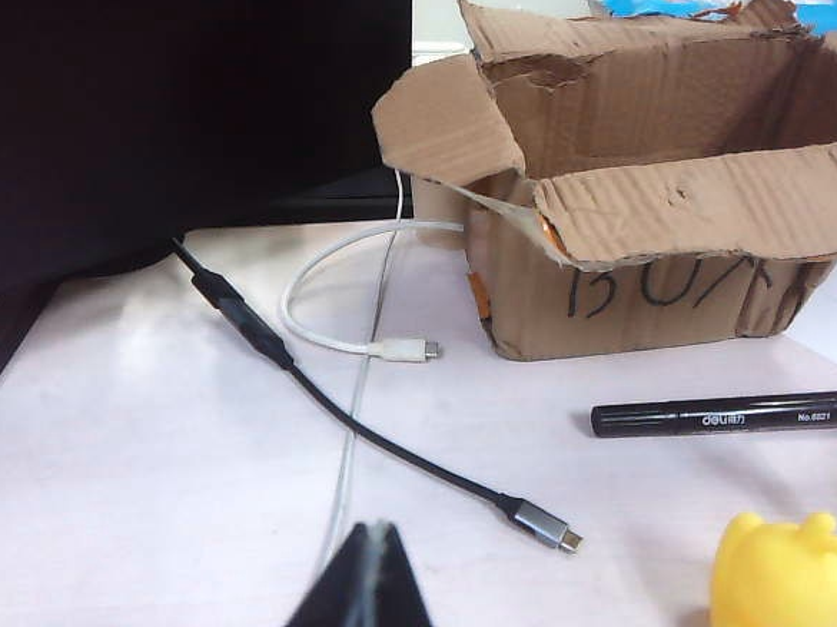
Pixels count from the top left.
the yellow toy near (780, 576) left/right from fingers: Right 116 mm.
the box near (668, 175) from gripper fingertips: 220 mm.
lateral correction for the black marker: Right.
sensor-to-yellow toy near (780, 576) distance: 207 mm.
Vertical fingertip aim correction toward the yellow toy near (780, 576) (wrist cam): Down.
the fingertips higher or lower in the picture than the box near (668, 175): Lower.
